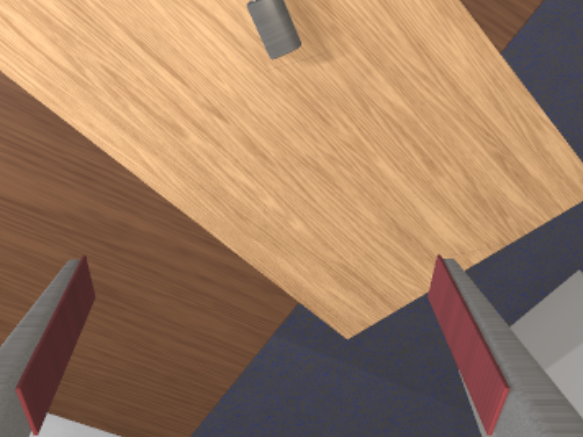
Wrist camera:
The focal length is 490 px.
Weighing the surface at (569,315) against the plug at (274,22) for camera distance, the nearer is the plug at (274,22).
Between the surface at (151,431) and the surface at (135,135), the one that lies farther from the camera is the surface at (151,431).
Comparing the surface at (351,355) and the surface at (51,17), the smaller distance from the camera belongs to the surface at (51,17).
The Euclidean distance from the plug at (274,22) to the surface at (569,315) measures 1448 mm.
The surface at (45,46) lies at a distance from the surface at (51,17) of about 26 mm.
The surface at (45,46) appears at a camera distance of 391 mm.
